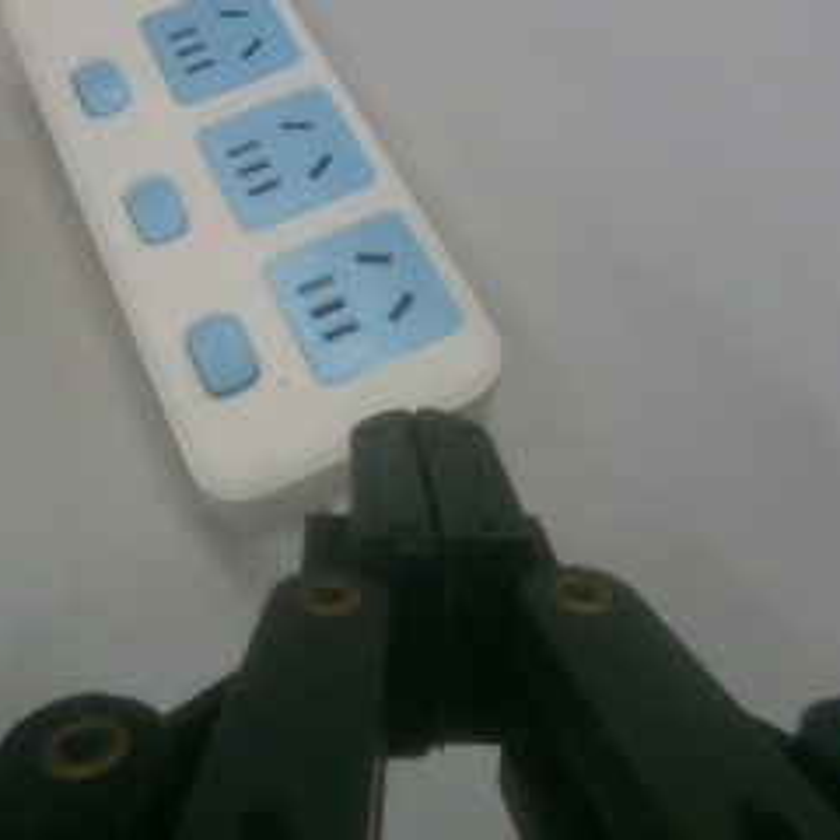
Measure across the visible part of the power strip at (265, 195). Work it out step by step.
Physical size ≈ 6.9 cm
Endpoints: (107, 264), (380, 147)
Apparent size = √((380 − 107)² + (264 − 147)²) = 297 px
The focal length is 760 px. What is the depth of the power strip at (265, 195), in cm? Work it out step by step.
Depth = focal length × physical size / apparent size = 760 × 6.9 / 297 = 17.7 cm
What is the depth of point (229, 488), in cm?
15.3
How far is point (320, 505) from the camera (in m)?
0.166
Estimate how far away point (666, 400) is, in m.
0.186
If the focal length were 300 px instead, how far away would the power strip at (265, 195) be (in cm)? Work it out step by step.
Depth = focal length × physical size / apparent size = 300 × 6.9 / 297 = 7.0 cm
